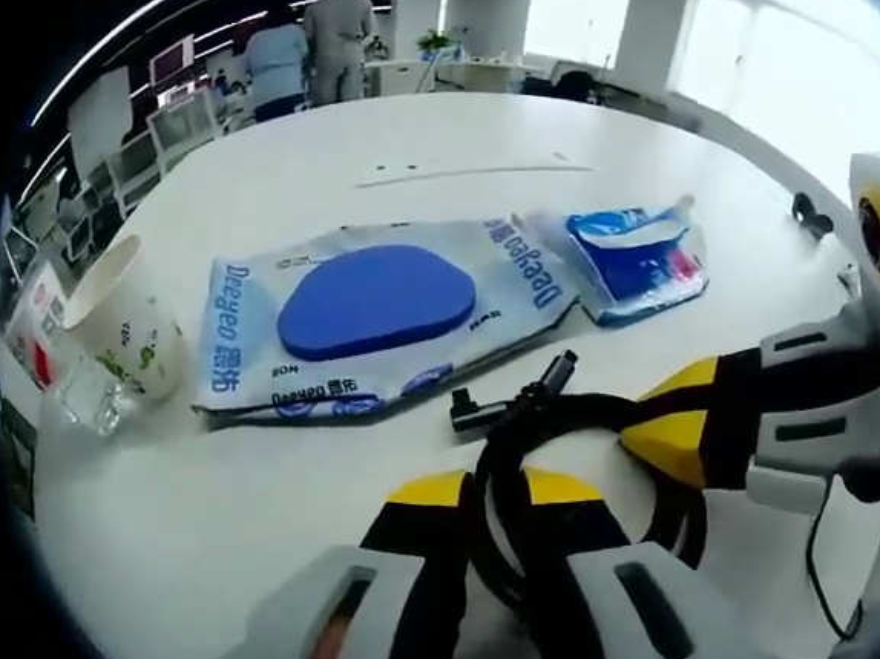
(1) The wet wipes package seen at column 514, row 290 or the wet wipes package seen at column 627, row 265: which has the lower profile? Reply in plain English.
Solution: The wet wipes package seen at column 514, row 290 is less tall.
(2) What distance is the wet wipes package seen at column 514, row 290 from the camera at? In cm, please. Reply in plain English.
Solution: Its depth is about 18.3 cm.
